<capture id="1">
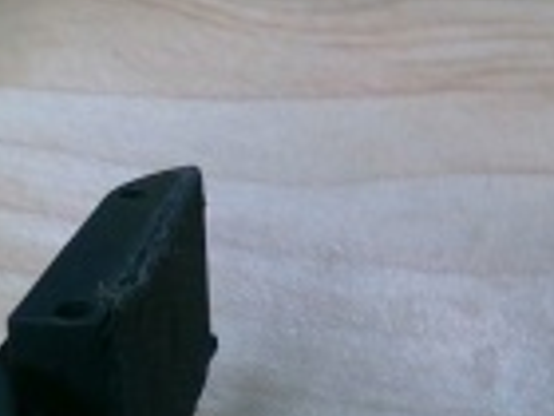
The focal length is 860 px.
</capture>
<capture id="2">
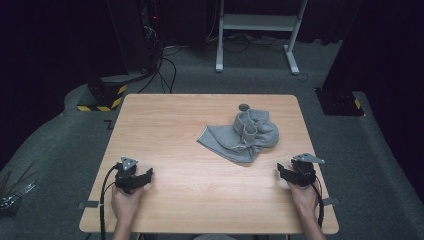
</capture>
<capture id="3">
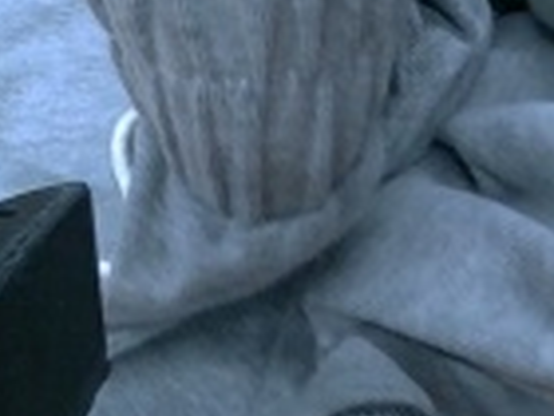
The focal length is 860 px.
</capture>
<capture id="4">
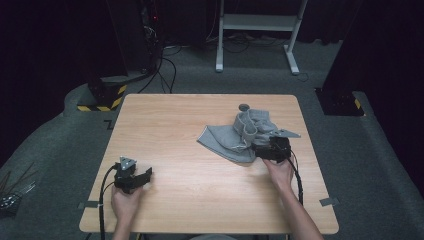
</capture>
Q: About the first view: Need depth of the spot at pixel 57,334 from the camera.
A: About 6.9cm.
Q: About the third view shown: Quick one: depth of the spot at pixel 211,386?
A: About 16.1cm.
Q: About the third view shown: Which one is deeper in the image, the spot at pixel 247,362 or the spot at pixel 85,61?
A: The spot at pixel 85,61.
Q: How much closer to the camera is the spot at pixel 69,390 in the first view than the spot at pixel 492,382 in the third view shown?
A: 6.7cm.
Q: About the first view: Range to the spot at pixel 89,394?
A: About 7.0cm.
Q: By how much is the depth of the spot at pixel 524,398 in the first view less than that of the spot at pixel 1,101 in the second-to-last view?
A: 9.6cm.
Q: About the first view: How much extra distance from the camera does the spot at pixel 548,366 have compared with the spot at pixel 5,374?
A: About 4.2cm.
